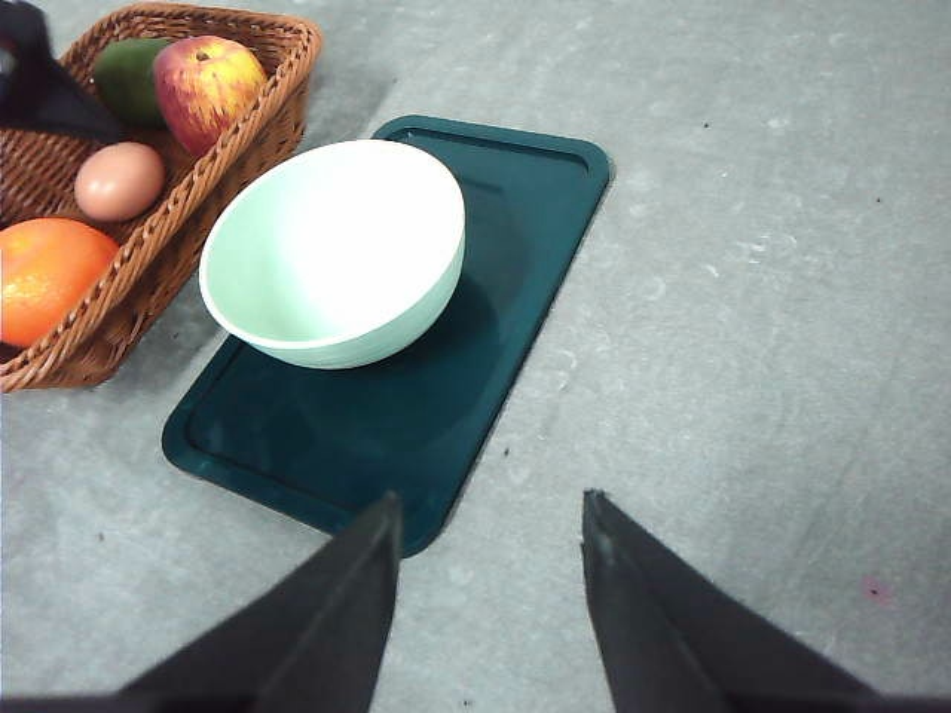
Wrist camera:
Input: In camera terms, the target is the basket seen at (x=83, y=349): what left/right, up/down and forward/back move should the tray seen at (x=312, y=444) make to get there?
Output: left by 12.1cm, up by 4.8cm, forward by 1.4cm
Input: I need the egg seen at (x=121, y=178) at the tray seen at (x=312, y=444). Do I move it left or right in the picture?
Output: right
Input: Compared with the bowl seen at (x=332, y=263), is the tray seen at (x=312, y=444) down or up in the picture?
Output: down
